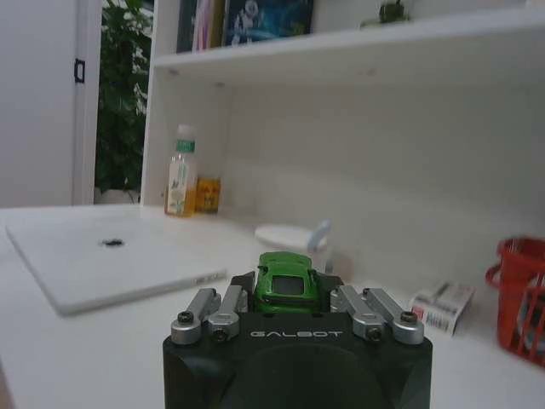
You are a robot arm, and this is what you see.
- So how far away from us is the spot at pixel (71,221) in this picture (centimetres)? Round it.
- About 59 centimeters
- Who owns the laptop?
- Can't tell from the photo.
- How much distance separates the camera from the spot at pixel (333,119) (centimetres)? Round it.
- About 69 centimeters
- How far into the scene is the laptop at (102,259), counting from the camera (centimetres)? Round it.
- About 44 centimeters
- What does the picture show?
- A robot gripper is in front of a white desk with shelves, with a green toy car at its jaws and a closed laptop, a bottle, a small box and a red basket around it.
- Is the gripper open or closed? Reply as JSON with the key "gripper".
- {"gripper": "closed"}
